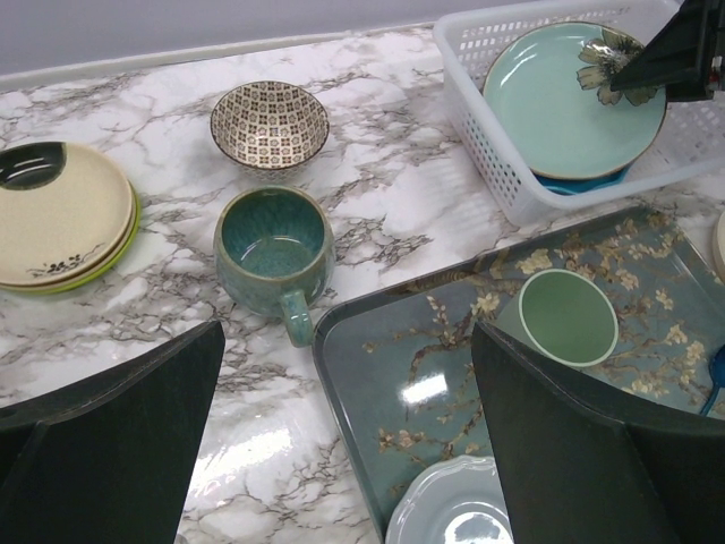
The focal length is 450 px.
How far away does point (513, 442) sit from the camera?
111 millimetres

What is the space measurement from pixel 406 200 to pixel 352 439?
0.261 meters

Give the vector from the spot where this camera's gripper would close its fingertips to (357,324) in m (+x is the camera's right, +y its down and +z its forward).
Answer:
(-0.001, 0.026, 0.273)

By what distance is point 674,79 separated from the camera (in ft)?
1.409

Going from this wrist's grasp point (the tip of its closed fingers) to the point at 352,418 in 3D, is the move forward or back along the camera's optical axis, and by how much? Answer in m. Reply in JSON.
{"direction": "forward", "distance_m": 0.235}

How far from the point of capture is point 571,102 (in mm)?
511

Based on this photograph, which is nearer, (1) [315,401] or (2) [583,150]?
(1) [315,401]

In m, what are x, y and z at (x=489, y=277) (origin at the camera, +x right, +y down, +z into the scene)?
(0.130, 0.000, 0.463)

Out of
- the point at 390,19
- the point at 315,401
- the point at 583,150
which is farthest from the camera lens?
the point at 390,19

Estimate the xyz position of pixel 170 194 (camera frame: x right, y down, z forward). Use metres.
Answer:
(-0.204, -0.087, 0.462)

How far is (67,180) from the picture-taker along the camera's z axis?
16.86 inches

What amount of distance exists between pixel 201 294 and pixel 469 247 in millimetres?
280

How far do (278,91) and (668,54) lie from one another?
396 mm

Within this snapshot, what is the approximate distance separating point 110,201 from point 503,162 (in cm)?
38.7

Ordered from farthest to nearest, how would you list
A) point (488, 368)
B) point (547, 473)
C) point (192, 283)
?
point (192, 283)
point (488, 368)
point (547, 473)

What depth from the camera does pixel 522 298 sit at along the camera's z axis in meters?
0.358

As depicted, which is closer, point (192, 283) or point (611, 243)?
point (192, 283)

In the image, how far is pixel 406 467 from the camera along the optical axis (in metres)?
0.372

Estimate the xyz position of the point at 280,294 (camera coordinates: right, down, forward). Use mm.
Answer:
(-68, 13, 356)

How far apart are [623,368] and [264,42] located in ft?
1.888

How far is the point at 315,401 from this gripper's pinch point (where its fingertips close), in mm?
261

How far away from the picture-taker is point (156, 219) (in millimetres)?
448

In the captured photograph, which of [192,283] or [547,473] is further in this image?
[192,283]

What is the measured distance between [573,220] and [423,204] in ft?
0.580

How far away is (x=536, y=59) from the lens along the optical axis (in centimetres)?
52.2

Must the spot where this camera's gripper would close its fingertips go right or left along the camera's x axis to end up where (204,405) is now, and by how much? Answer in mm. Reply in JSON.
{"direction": "left", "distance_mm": 43}

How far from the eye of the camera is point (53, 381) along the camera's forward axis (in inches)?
14.57
